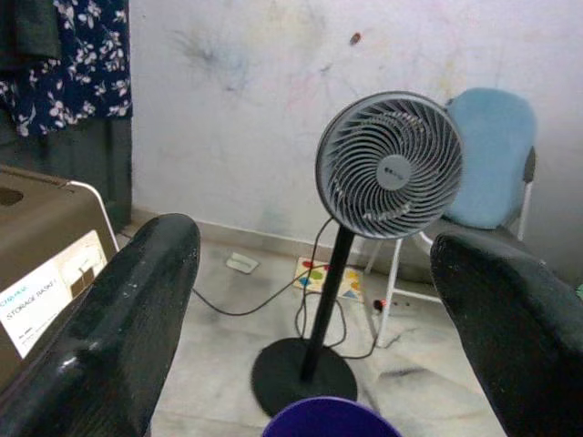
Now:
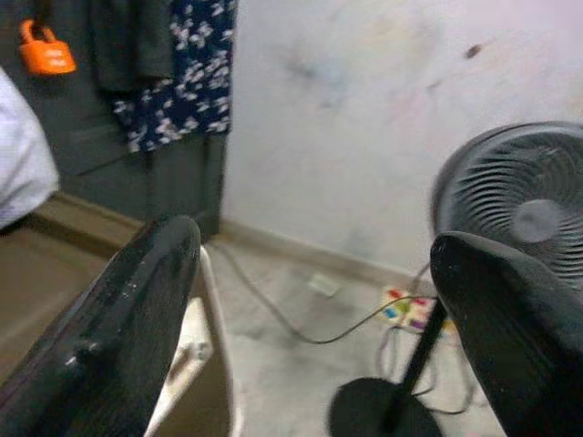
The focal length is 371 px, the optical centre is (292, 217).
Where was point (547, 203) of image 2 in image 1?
[401, 157]
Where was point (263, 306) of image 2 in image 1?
hidden
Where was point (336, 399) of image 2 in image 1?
[258, 361]
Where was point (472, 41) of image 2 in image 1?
[354, 29]
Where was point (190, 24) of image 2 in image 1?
[75, 2]
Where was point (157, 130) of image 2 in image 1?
[48, 114]
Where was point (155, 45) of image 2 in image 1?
[36, 21]
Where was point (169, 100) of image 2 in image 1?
[59, 82]
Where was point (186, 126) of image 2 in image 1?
[81, 110]
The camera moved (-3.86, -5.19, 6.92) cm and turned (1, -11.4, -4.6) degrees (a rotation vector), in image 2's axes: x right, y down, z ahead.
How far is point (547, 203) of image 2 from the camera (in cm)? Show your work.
Same point in image 1: (401, 157)
Lens distortion: small
Without the rotation = (401, 157) rotated by (-1, 11.4, 4.6) degrees = (492, 172)
Disparity in x = 492 - 547 = -55 px
Pixels from centre = 492 - 292 = 200 px
Depth = (focal length × move right - pixels from centre × move ahead) / disparity = (371 × (-3.86) - 200 × 6.92) / (-55) = (-1432.06 - 1384) / (-55) = -2816.06 / (-55) = 51.2 cm
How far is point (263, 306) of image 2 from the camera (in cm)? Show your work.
Same point in image 1: hidden, so can't triangulate
Depth by eye ≈ 117.5 cm
